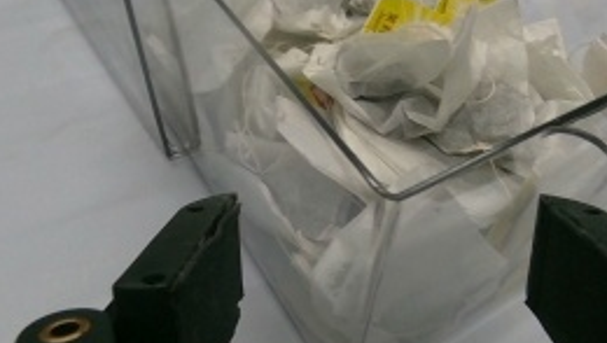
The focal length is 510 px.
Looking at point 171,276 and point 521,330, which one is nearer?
point 171,276

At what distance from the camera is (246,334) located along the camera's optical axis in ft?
0.547

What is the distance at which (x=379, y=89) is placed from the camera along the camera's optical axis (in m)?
0.149

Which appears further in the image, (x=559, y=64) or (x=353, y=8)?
(x=353, y=8)

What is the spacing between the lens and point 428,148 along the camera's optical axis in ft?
0.485

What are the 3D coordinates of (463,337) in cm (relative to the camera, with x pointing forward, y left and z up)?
(16.5, -5.4, -5.6)

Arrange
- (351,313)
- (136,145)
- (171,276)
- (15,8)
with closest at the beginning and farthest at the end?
(171,276), (351,313), (136,145), (15,8)

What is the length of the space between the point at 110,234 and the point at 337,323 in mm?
108

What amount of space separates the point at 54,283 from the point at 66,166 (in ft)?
0.192

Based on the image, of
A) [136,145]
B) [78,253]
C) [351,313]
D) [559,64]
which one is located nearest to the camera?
[351,313]

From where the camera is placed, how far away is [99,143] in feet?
0.758

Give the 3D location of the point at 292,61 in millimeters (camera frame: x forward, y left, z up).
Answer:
(165, 3, 35)

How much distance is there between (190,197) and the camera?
0.210 meters

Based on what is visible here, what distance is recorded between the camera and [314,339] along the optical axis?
0.152 m

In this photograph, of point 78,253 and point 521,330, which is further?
point 78,253

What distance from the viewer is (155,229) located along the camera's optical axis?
19.8 centimetres

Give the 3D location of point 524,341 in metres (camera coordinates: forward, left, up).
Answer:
(0.163, -0.075, -0.058)

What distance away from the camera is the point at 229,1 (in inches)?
7.72

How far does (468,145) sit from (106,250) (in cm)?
13.4

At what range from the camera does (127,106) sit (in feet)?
0.817

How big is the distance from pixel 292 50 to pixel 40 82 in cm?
15.4

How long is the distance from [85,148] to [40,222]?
0.042 m

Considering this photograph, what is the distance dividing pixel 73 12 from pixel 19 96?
0.075 m
